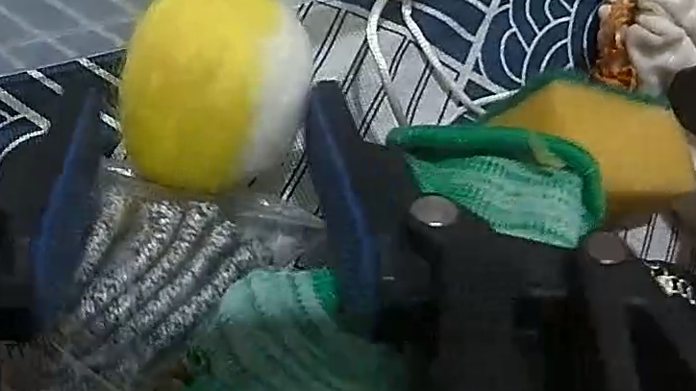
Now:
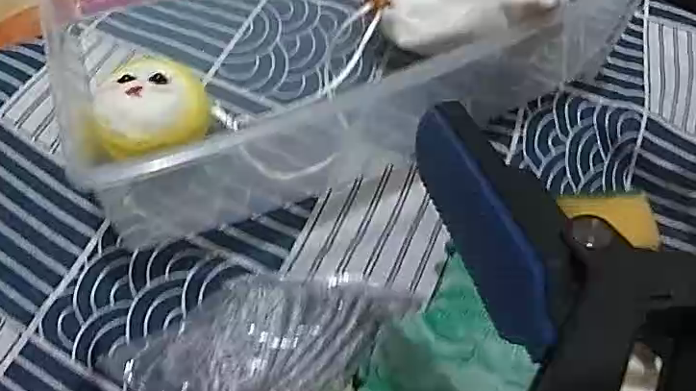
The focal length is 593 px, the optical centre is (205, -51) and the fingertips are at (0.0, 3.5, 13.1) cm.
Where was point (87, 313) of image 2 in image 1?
out of view
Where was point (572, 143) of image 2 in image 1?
[578, 13]
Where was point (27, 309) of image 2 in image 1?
out of view
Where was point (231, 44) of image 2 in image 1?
out of view
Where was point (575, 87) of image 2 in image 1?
out of view
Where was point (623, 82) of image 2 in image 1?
out of view
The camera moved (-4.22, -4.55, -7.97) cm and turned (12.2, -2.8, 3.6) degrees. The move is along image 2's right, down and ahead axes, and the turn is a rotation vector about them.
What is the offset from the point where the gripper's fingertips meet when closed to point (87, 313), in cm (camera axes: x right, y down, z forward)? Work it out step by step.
Match in image 1: out of view, so can't triangulate
Depth: about 19.7 cm
Right of the camera: about -4.6 cm
Down from the camera: about 14.3 cm
From the fingertips = (right, down, depth) - fingertips = (-4.6, 14.3, 19.7) - (0.0, 3.5, 13.1) = (-4.6, 10.8, 6.6) cm
Is that point where the fingertips would close? no
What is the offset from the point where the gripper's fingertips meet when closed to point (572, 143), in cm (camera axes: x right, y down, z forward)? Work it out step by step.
Match in image 1: (578, 13)
Lens distortion: too large to triangulate
Depth: about 23.1 cm
Right of the camera: about 17.5 cm
Down from the camera: about 9.2 cm
From the fingertips = (right, down, depth) - fingertips = (17.5, 9.2, 23.1) - (0.0, 3.5, 13.1) = (17.5, 5.7, 10.0) cm
Is that point where the fingertips would close? no
